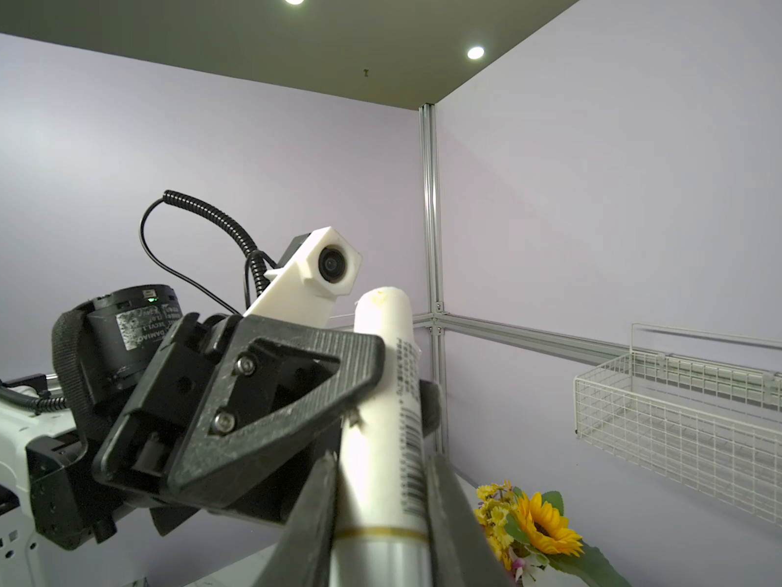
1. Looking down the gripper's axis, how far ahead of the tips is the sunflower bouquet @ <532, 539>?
14.3 centimetres
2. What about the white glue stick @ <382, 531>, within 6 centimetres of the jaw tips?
yep
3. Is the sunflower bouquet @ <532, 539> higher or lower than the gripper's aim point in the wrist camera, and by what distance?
down 29.8 centimetres
